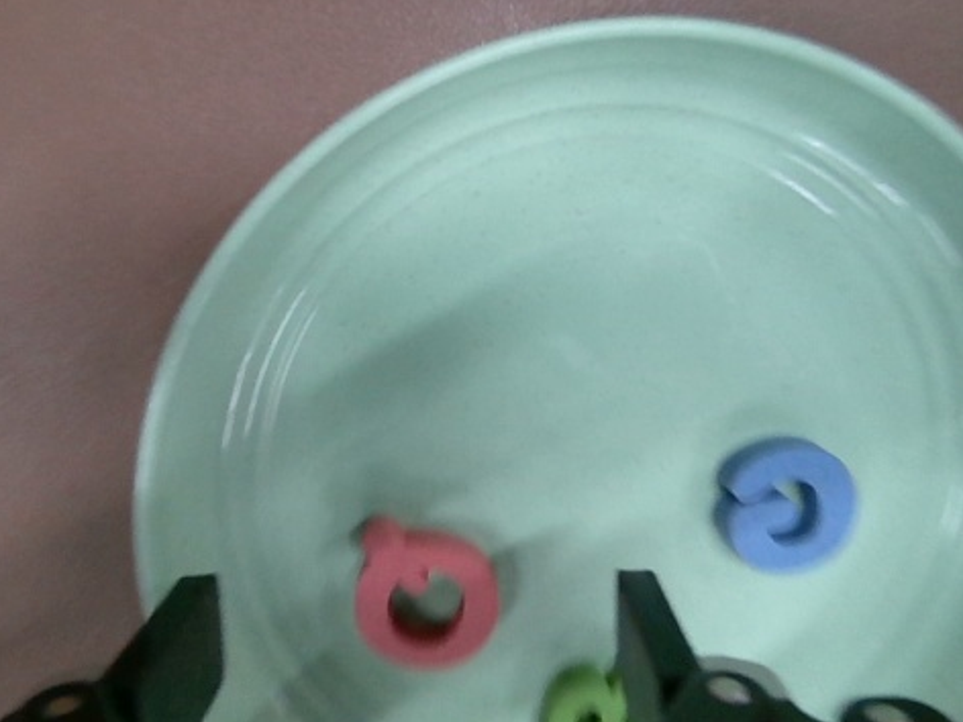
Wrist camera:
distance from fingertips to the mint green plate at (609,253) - 8.3 centimetres
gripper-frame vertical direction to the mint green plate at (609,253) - up
